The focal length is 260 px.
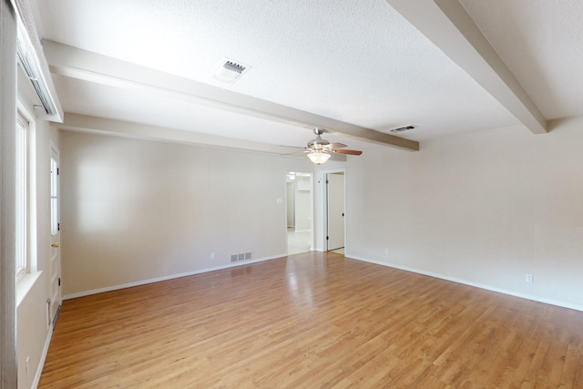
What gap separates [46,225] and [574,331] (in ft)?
18.9

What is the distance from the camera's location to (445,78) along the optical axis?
225cm

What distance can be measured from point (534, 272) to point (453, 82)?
10.5 feet

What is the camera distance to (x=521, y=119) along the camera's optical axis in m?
2.96

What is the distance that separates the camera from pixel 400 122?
3559 millimetres

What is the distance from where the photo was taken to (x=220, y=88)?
2.44m

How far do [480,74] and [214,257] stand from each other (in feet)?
15.9

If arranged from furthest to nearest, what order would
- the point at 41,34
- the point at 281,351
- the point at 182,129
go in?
the point at 182,129, the point at 281,351, the point at 41,34

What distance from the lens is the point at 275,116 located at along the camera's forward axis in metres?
2.86

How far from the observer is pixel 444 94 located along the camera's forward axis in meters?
2.59

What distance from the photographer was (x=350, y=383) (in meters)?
2.04

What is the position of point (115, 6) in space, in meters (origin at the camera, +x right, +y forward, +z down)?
(-0.94, 1.39, -1.00)

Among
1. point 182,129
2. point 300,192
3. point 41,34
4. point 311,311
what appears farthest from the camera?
point 300,192

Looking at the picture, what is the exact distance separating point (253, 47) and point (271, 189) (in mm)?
4354

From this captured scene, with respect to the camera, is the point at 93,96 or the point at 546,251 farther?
the point at 546,251

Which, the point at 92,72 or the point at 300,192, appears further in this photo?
the point at 300,192

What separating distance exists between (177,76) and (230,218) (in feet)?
11.5

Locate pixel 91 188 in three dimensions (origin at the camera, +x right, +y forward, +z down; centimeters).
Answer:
(-297, 386, -9)

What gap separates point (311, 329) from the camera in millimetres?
2869

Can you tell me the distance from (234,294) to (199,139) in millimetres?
2500

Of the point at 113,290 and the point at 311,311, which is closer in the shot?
the point at 311,311

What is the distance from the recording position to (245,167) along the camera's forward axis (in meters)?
5.58

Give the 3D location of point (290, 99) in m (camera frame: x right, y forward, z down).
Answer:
(-0.01, 2.71, -0.99)
